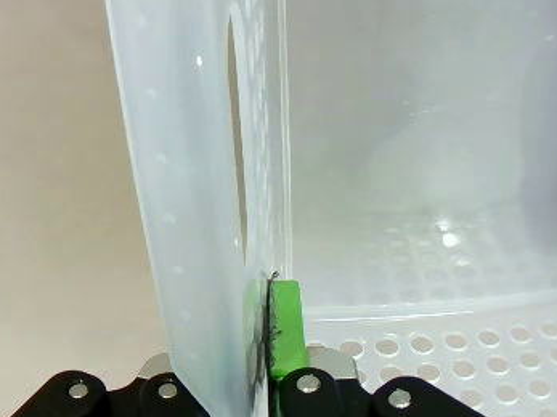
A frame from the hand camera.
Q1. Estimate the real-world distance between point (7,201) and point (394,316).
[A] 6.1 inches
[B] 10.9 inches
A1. [A] 6.1 inches

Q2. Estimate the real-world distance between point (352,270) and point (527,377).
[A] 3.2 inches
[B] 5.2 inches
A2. [A] 3.2 inches

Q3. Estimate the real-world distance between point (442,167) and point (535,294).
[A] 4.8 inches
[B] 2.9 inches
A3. [B] 2.9 inches

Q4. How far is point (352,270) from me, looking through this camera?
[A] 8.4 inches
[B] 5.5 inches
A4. [A] 8.4 inches

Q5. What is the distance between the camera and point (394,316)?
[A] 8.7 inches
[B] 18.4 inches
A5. [A] 8.7 inches

